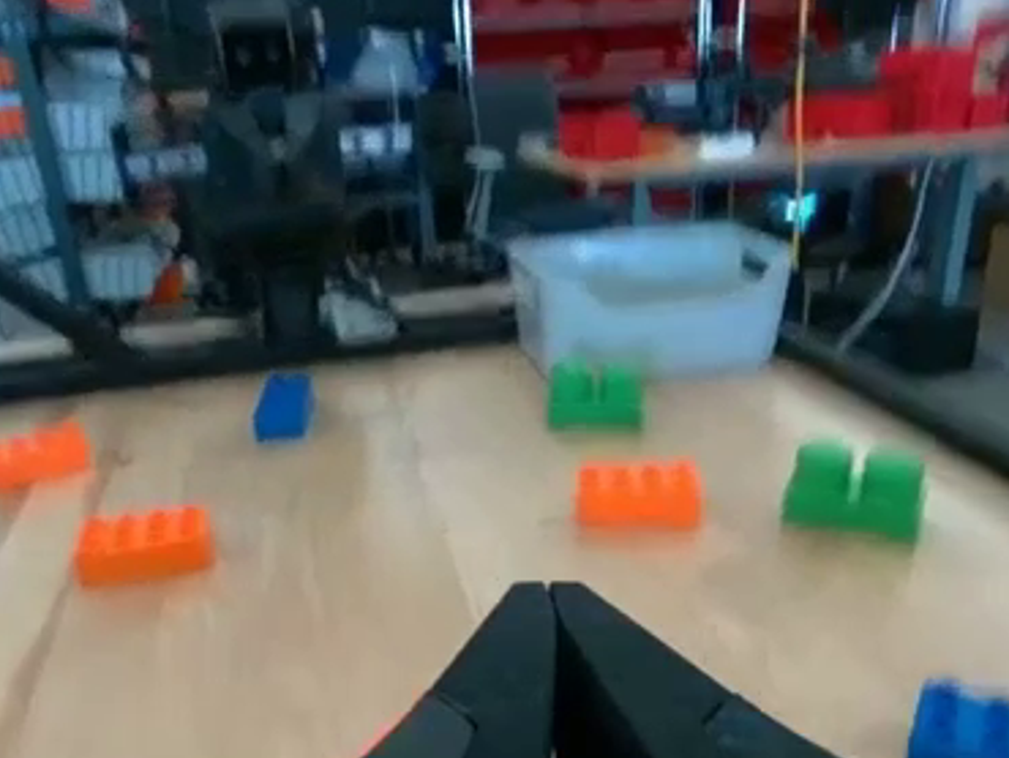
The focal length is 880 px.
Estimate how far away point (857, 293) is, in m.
3.233
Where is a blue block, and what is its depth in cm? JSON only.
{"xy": [1004, 751], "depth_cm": 27.3}
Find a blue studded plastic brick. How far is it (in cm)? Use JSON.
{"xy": [287, 402], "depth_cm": 59.7}
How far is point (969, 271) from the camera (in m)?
3.561
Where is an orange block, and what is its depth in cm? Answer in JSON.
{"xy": [634, 497], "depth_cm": 44.8}
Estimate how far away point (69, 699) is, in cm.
35.3
